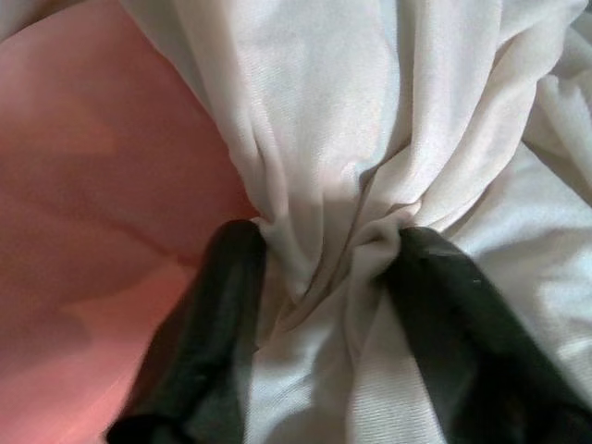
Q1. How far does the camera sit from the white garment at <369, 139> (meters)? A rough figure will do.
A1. 0.10 m

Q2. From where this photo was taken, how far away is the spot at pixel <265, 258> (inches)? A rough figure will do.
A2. 4 in

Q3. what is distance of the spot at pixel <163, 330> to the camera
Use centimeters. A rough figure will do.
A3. 6 cm

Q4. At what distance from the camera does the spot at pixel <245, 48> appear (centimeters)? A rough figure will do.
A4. 8 cm

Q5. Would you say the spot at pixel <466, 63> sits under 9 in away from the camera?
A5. yes

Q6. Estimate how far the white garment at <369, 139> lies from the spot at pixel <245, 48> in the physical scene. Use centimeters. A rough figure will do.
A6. 4 cm

